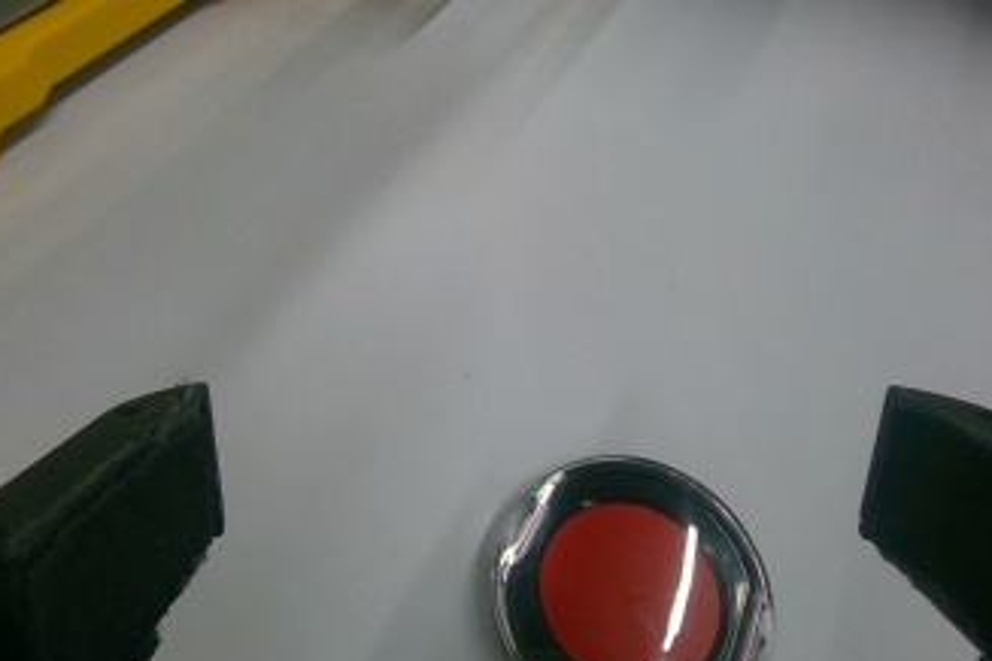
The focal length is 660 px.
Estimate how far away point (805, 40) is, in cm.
29.2
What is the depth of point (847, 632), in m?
0.153
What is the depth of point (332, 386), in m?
0.177
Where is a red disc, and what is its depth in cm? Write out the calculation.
Pixel: (632, 601)
Edges: (541, 597), (720, 597)
Size in the image = 720 - 541 = 179 px
Physical size ≈ 4.0 cm
Depth = focal length · physical size / size in the image = 660 · 4.0 / 179 = 14.7 cm
